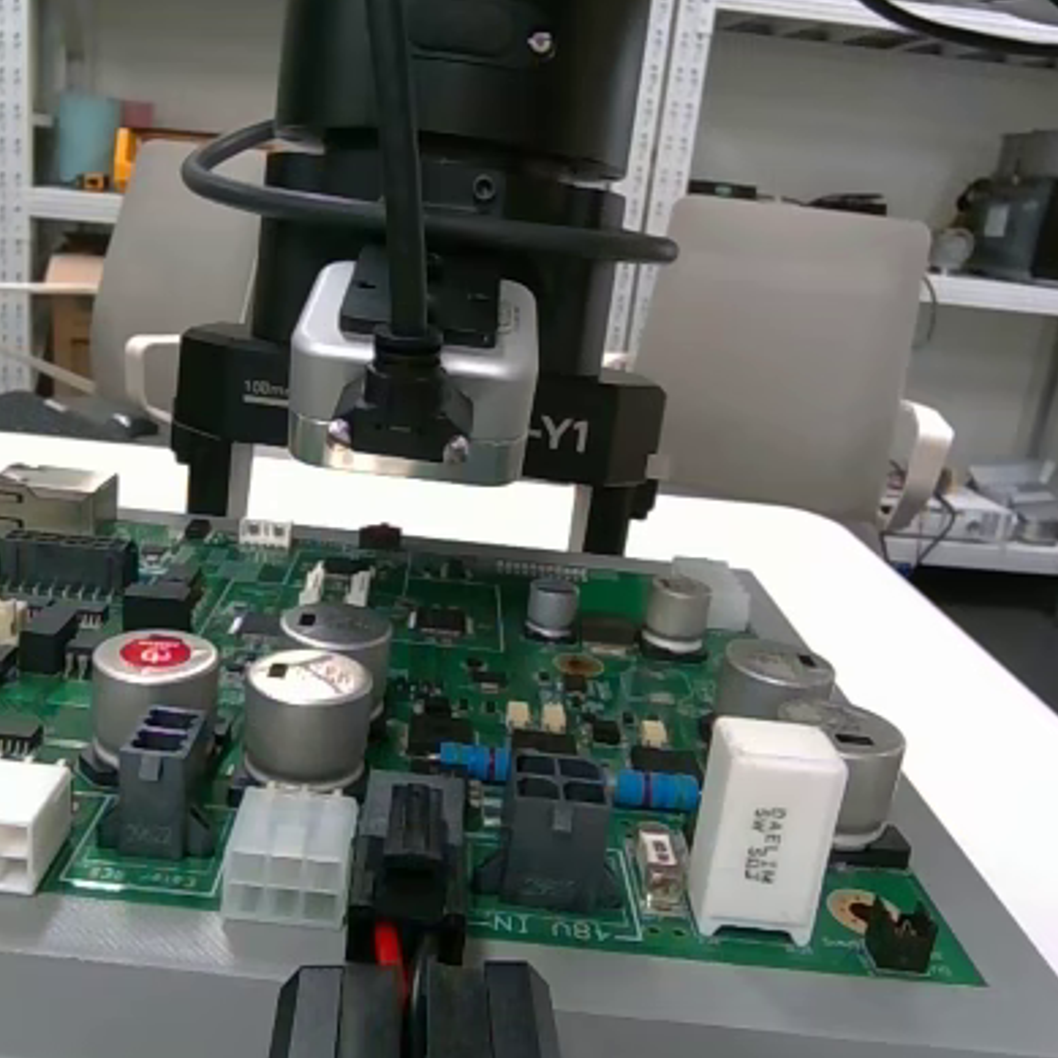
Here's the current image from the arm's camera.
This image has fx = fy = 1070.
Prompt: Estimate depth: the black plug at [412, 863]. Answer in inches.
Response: 4.8 inches.

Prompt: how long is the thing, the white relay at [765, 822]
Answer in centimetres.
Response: 2.6 centimetres.

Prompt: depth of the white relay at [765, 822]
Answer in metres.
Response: 0.127 metres.

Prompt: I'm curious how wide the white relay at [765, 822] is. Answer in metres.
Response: 0.016 metres.

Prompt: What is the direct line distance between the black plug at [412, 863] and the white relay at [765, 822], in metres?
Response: 0.043 metres.

